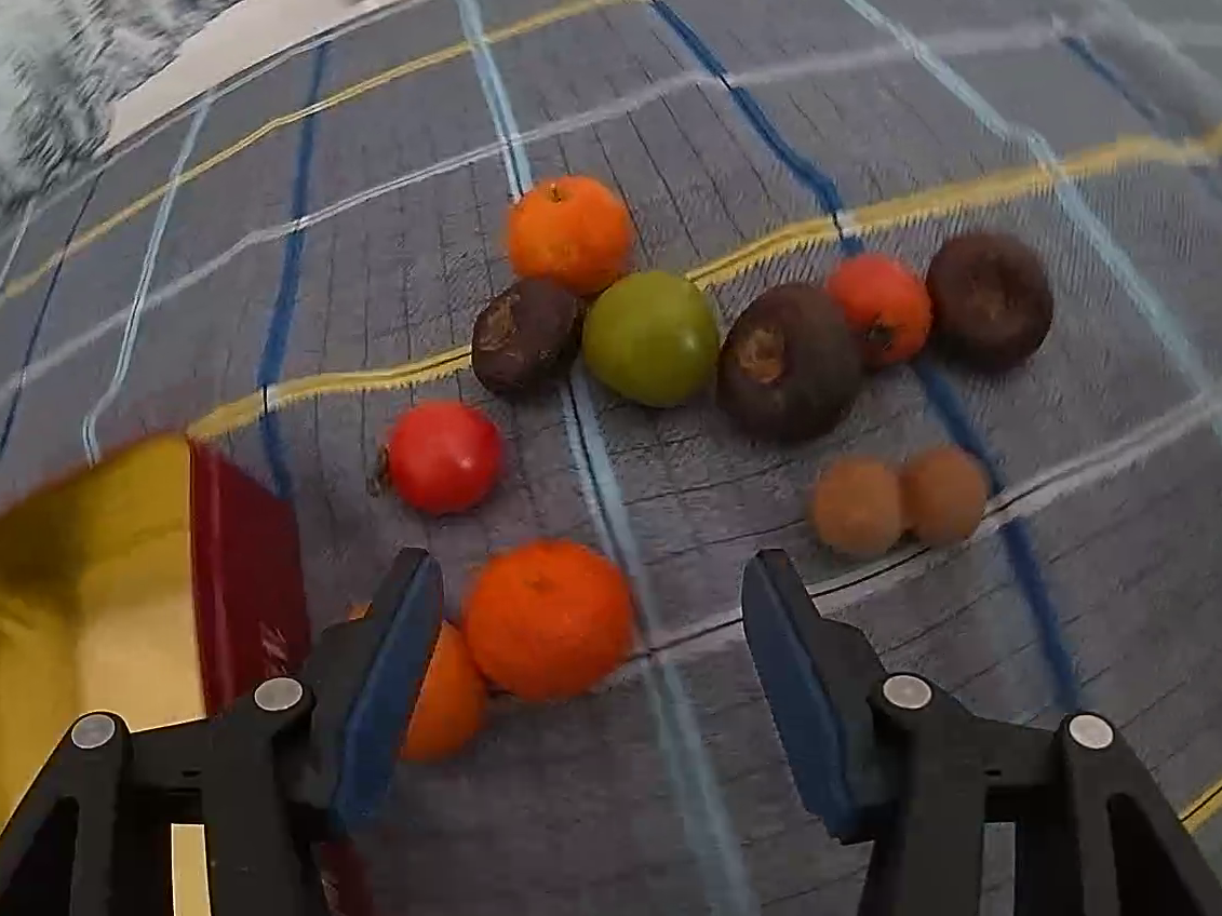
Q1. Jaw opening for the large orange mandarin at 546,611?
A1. I'd estimate 4 cm.

